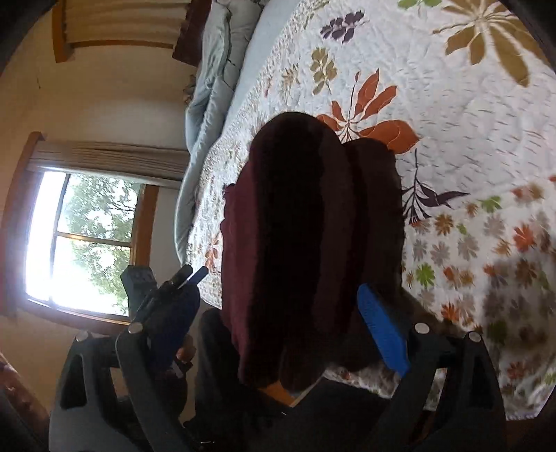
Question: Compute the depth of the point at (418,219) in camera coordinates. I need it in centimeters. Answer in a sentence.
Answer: From the lens, the point at (418,219) is about 13.1 centimeters away.

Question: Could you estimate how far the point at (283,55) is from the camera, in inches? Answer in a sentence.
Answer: The point at (283,55) lies at roughly 16.0 inches from the camera.

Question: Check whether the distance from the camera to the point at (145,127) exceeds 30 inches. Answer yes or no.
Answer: yes

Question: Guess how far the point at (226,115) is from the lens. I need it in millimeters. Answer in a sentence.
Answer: From where the picture was taken, the point at (226,115) is about 935 millimeters away.

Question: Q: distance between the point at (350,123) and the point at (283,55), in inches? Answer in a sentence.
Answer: The real-world distance between the point at (350,123) and the point at (283,55) is approximately 15.5 inches.

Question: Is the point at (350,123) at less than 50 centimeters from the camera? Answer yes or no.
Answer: yes

